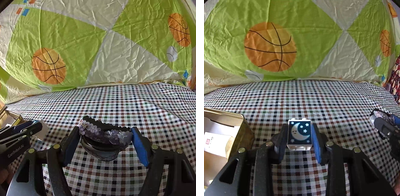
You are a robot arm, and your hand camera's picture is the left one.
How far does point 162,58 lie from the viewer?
26.3 cm

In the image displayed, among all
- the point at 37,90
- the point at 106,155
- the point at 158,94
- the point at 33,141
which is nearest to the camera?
the point at 106,155

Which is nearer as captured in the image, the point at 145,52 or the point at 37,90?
the point at 145,52

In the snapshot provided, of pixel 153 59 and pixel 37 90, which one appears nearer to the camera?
pixel 153 59

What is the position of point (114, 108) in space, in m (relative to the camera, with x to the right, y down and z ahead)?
(0.044, 0.029, 0.243)

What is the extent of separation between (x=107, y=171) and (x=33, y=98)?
0.46m

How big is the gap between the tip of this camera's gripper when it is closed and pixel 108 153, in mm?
39

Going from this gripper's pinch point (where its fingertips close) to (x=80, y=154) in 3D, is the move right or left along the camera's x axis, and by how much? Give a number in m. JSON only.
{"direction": "left", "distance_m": 0.045}

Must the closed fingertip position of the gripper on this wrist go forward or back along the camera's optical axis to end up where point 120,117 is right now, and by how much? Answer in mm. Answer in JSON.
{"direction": "forward", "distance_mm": 86}

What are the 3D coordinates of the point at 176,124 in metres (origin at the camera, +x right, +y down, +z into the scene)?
(0.183, 0.059, 0.153)

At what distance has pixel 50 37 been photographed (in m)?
0.24

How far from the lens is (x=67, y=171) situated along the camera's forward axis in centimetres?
11.7

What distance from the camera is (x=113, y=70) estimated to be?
312 mm

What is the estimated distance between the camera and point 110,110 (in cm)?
24.2

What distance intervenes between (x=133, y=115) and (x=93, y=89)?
0.635 feet

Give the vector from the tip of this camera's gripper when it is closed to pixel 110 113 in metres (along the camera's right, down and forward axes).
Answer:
(0.019, -0.005, 0.103)

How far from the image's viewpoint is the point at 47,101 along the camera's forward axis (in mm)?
333

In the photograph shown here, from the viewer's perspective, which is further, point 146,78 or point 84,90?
point 84,90

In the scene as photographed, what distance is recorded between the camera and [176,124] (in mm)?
153

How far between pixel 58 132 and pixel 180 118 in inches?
12.06

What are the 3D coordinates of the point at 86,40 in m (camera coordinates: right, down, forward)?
(-0.041, -0.186, 0.259)

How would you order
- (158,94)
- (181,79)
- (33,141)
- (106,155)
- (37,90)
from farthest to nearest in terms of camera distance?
(37,90), (181,79), (158,94), (33,141), (106,155)

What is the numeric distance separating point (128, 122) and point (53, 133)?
0.587ft

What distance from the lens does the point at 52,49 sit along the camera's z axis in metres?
0.27

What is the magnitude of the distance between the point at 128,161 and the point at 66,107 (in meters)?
0.23

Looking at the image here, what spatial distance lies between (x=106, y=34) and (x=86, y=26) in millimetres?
71

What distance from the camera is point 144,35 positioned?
0.761 feet
